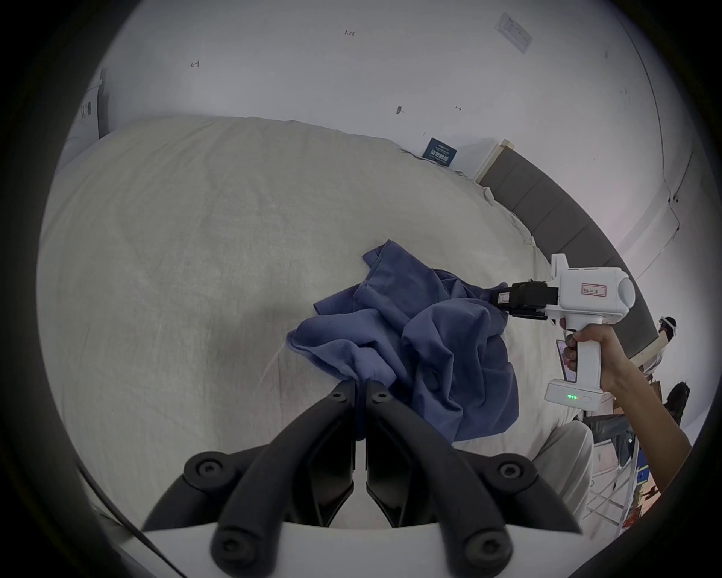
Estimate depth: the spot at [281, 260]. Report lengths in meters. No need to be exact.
I'd estimate 0.26 m.
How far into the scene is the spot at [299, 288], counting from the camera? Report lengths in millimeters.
Close to 245 mm.
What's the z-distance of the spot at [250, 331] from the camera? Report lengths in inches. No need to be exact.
Around 8 in.
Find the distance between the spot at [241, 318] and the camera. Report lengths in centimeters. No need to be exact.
Estimated at 20 cm.
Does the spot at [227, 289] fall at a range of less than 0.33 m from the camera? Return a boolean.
true
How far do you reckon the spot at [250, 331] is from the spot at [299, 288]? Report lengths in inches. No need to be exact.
Best guess: 3 in.
